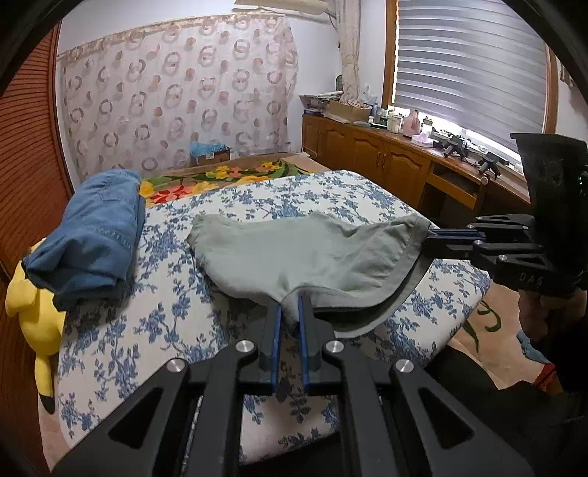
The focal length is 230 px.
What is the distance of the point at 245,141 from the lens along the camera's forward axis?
203.3cm

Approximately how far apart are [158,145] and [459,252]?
2210mm

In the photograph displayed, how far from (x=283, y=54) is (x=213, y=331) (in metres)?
2.390

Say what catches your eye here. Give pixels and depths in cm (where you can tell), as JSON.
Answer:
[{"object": "grey-green pants", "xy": [305, 253]}, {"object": "blue-flowered bedspread", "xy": [330, 190], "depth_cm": 49.3}, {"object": "yellow plush toy", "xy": [32, 312]}]

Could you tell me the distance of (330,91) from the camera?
2.095 m

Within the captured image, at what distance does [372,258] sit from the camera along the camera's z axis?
0.570 ft

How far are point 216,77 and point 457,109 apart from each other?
2028 millimetres

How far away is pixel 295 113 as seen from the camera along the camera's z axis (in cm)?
211.3

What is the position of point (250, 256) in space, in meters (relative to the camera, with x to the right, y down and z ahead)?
(-0.048, 0.015, 0.259)

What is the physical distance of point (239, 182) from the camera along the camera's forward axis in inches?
47.09

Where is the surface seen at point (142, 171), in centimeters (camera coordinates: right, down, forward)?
(-139.2, -67.0, 169.8)

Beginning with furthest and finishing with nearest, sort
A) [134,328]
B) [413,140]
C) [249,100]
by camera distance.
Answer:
[249,100] > [413,140] > [134,328]

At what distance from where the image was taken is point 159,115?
149.5cm

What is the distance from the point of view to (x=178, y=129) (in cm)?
166.7

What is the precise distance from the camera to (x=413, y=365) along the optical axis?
0.063 metres

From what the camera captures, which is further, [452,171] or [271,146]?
[271,146]

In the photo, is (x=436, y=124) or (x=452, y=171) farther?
(x=436, y=124)

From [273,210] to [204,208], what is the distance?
0.139m
